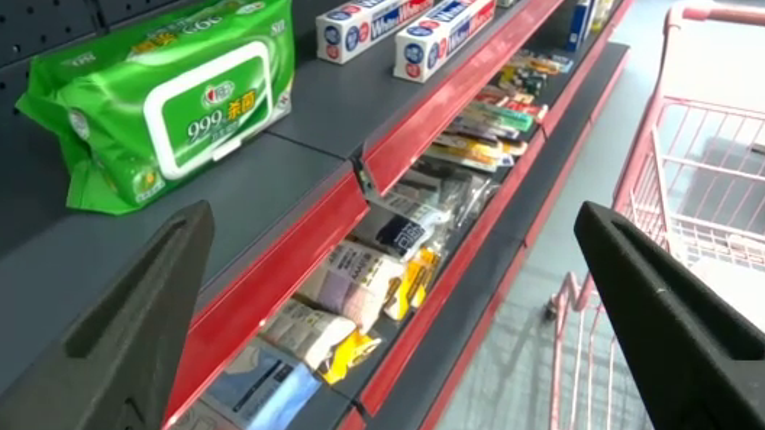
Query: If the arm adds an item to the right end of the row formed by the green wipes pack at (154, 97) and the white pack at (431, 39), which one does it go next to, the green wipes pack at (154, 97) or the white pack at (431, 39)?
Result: the white pack
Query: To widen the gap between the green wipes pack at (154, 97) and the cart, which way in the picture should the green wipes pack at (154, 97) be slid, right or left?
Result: left
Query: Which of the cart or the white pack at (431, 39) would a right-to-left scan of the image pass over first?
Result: the cart
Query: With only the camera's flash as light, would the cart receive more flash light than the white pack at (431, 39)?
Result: no
